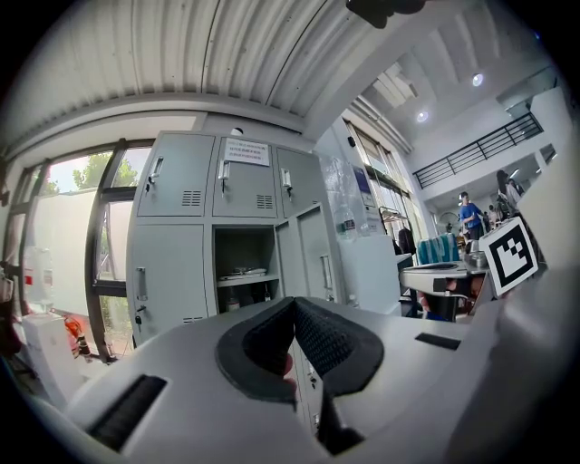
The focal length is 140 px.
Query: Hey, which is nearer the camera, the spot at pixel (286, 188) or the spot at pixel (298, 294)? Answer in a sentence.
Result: Between the spot at pixel (286, 188) and the spot at pixel (298, 294), the one closer to the camera is the spot at pixel (298, 294).
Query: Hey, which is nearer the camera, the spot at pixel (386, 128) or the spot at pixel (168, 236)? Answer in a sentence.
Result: Between the spot at pixel (386, 128) and the spot at pixel (168, 236), the one closer to the camera is the spot at pixel (168, 236).
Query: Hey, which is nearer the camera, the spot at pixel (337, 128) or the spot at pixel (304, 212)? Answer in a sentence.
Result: Between the spot at pixel (337, 128) and the spot at pixel (304, 212), the one closer to the camera is the spot at pixel (304, 212).
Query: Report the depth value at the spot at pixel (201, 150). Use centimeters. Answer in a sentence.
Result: The spot at pixel (201, 150) is at a depth of 48.0 cm.
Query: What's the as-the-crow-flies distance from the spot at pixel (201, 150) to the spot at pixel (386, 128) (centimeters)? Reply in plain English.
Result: Straight-line distance, the spot at pixel (201, 150) to the spot at pixel (386, 128): 642.2 cm.
